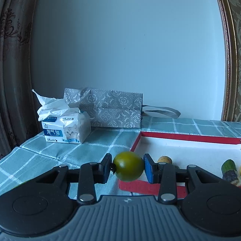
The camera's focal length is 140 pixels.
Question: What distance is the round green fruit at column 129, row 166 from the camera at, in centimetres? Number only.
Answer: 12.4

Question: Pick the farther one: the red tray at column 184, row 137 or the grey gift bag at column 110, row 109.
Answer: grey gift bag

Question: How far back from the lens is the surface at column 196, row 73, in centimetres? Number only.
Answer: 62.0

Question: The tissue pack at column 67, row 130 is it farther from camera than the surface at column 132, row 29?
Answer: no

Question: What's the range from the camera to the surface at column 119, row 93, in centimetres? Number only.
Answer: 45.5

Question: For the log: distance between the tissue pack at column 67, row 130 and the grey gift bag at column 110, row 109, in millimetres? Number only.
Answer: 174

